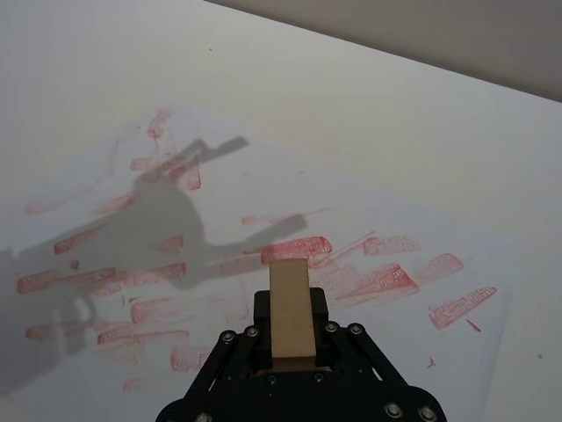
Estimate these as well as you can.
1. depth of the spot at (32, 256)
0.245 m
2. What's the as-the-crow-flies distance from the spot at (367, 161) to the spot at (77, 392)?
0.236 m
3. Which is further off, the spot at (77, 392) or the spot at (170, 163)?
the spot at (170, 163)
4. Depth of the spot at (49, 333) from the viewer?
0.215 m
5. distance from camera to the spot at (367, 161)?
0.255 m
